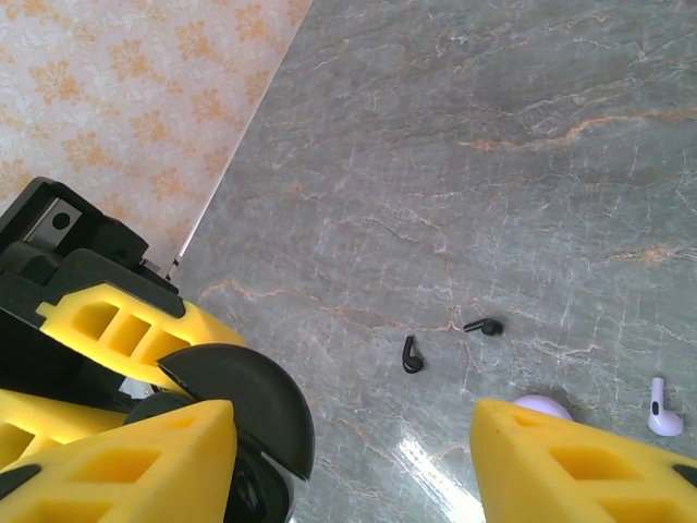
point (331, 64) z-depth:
54.8 cm.
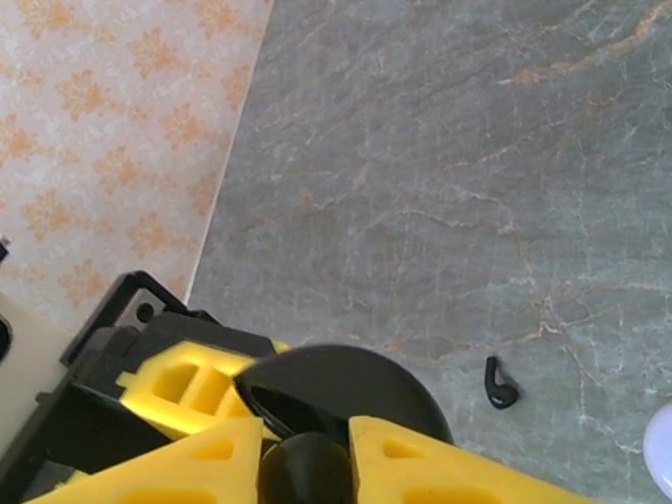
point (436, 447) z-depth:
8.1 cm.
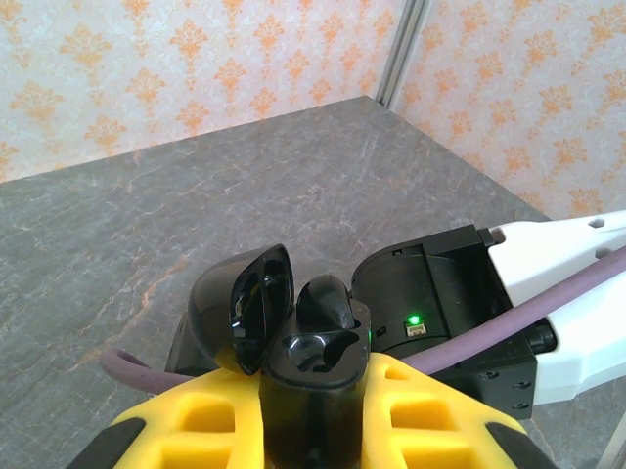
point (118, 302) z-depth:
42.9 cm.
